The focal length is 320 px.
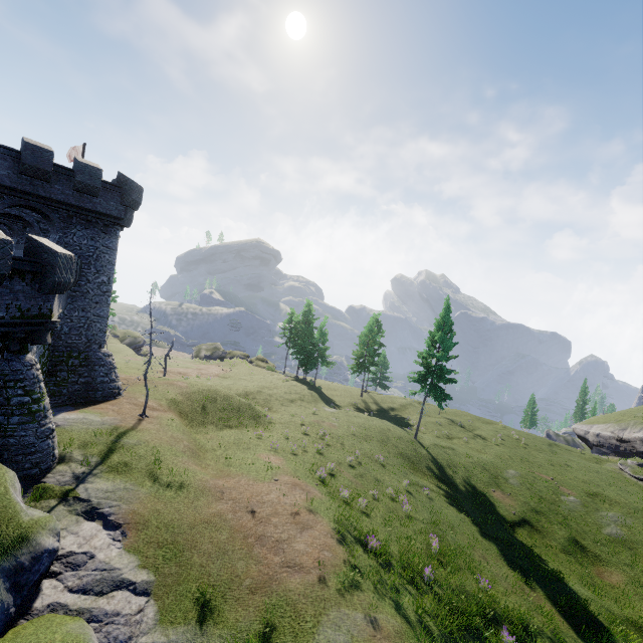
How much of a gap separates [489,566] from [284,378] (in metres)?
31.4

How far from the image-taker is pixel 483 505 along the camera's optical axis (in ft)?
85.2

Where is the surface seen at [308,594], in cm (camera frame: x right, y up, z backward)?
(-42, -917, -1081)

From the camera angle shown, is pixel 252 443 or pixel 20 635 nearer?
pixel 20 635

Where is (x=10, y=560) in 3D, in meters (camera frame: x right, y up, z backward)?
(-9.15, -7.02, -9.46)

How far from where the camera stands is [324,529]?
1416 cm

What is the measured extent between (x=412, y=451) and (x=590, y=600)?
14.5 metres

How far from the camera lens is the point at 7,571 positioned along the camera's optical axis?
30.5 ft

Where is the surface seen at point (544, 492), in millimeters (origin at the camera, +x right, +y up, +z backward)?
(20355, -15668, -29406)

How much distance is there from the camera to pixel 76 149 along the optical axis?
29.0 m

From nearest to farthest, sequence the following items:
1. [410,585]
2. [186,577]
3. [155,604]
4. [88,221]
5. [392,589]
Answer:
1. [155,604]
2. [186,577]
3. [392,589]
4. [410,585]
5. [88,221]

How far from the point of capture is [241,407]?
1131 inches

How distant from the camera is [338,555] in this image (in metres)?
12.8

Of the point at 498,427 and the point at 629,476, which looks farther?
the point at 498,427

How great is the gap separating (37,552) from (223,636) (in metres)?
6.35

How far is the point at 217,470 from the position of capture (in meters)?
18.3

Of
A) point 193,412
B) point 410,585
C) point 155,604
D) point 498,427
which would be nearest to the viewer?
point 155,604

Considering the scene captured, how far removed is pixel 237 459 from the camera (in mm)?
20109

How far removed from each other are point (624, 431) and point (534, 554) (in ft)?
111

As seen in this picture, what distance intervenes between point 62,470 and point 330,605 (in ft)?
42.0

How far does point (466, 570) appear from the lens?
1762 centimetres

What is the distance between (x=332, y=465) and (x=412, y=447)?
12.9 metres

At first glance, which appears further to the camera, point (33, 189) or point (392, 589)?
point (33, 189)
